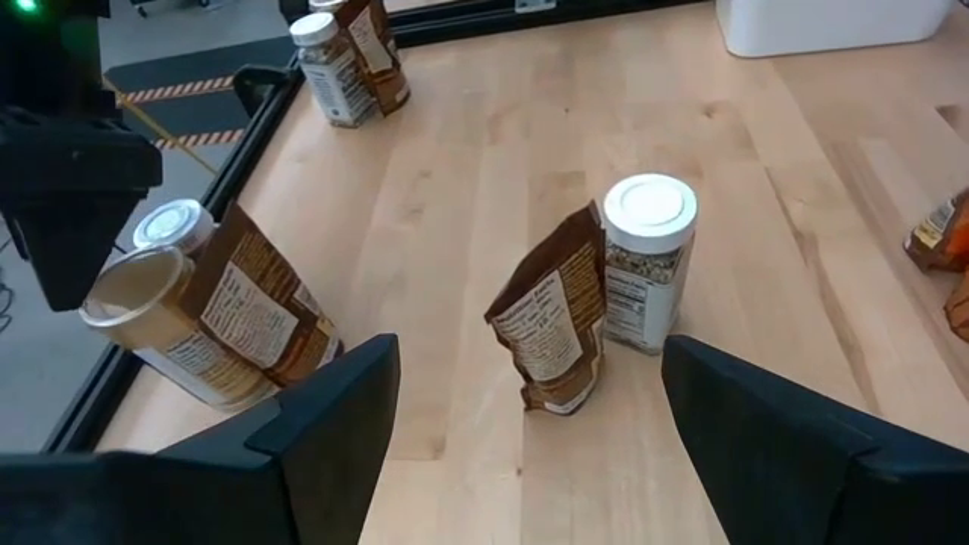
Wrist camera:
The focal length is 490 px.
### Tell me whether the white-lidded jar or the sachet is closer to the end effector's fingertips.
The sachet.

